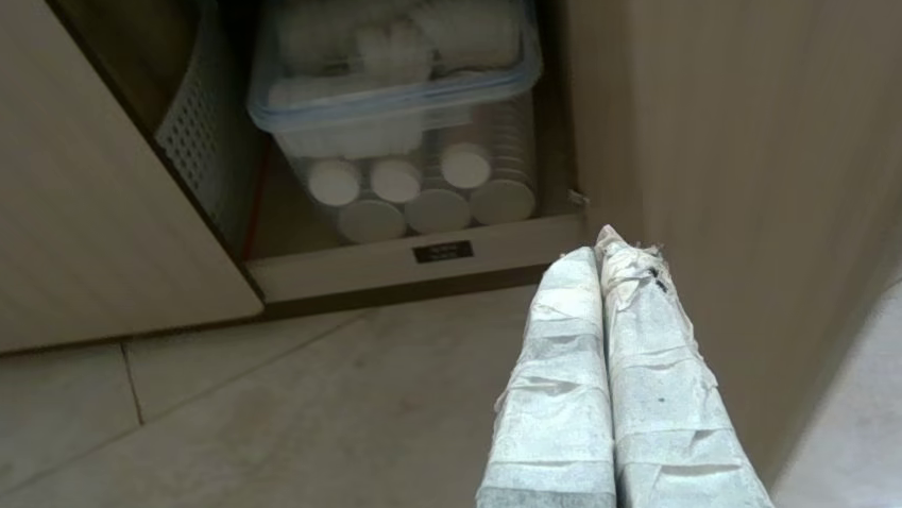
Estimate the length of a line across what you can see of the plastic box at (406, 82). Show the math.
Physical span ≈ 29.7 cm
Edges: (248, 108), (540, 61)
Span in pixels = √((540 - 248)² + (108 - 61)²) = 296 px
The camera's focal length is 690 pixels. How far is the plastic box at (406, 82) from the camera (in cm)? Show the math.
Depth = focal length × physical span / span in pixels = 690 × 29.7 / 296 = 69.2 cm
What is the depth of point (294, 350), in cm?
88.0
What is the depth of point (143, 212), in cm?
69.0
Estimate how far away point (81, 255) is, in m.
0.73
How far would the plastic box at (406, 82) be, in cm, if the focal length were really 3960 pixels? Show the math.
Depth = focal length × physical span / span in pixels = 3960 × 29.7 / 296 = 397.3 cm
